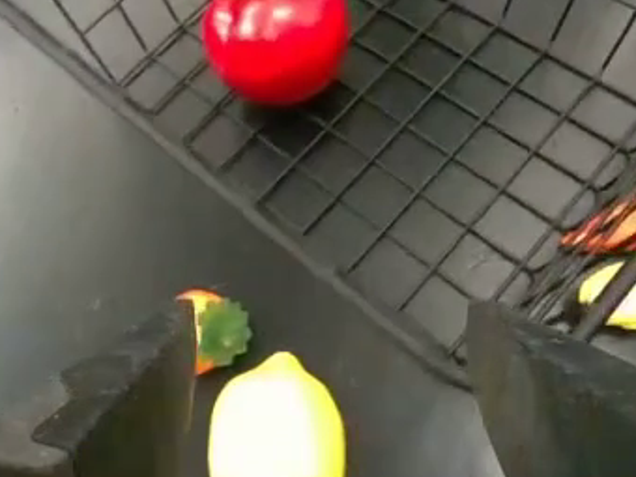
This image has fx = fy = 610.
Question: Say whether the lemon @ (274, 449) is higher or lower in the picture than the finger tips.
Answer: lower

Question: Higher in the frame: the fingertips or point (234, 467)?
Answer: the fingertips

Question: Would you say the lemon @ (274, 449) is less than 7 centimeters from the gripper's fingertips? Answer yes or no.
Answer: no

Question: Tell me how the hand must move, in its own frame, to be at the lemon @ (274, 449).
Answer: left: 1.2 centimeters, down: 9.2 centimeters and forward: 7.4 centimeters

